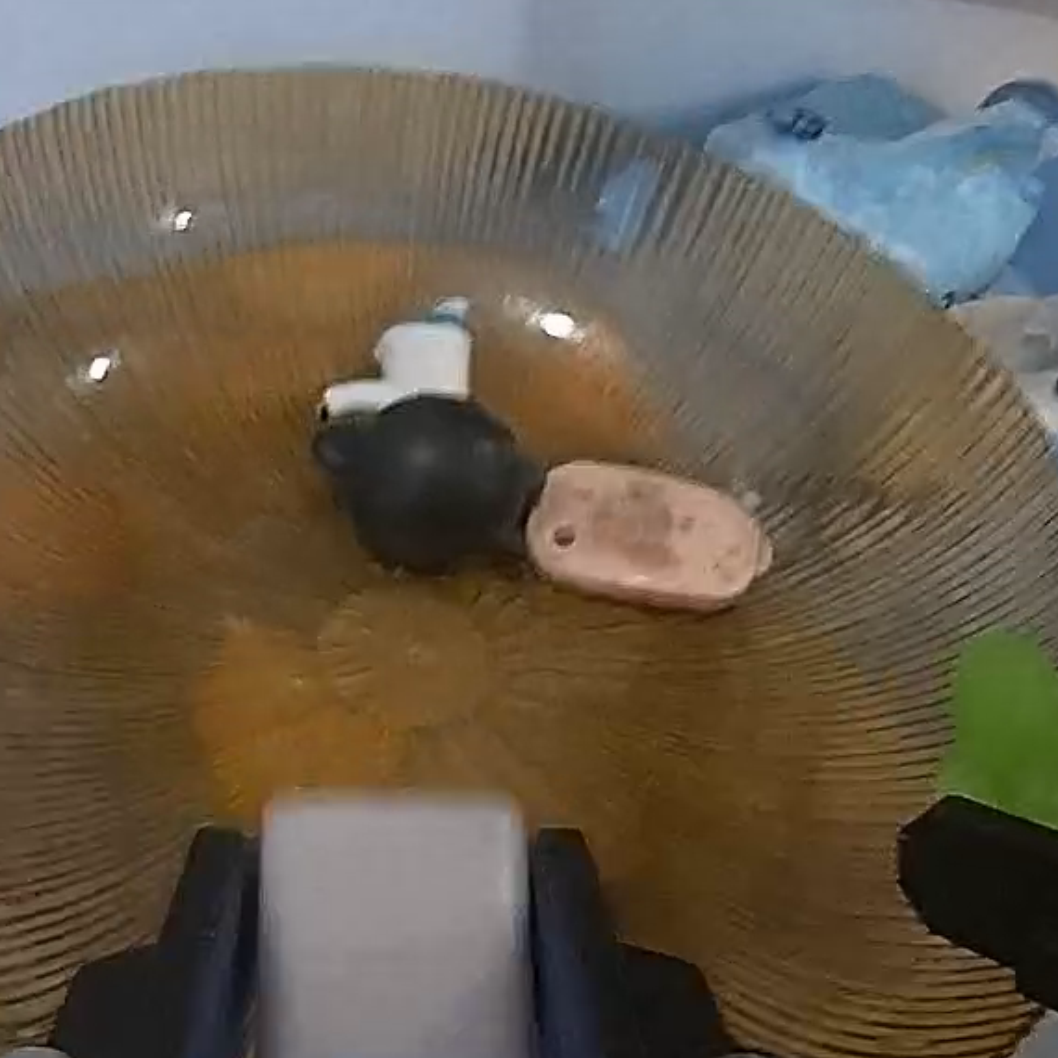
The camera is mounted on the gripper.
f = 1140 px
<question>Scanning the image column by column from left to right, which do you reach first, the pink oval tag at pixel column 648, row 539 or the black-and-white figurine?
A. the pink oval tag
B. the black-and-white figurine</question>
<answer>B. the black-and-white figurine</answer>
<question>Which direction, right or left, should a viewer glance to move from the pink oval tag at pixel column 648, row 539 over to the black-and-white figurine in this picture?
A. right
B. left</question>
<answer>B. left</answer>
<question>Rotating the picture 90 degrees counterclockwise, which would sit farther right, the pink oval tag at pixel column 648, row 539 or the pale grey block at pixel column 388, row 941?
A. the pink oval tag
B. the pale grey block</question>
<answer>B. the pale grey block</answer>
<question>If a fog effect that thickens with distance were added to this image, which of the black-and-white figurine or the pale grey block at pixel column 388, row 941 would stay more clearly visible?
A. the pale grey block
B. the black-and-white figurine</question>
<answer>A. the pale grey block</answer>
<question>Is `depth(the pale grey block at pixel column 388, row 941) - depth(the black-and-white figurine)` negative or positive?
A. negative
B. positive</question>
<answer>A. negative</answer>
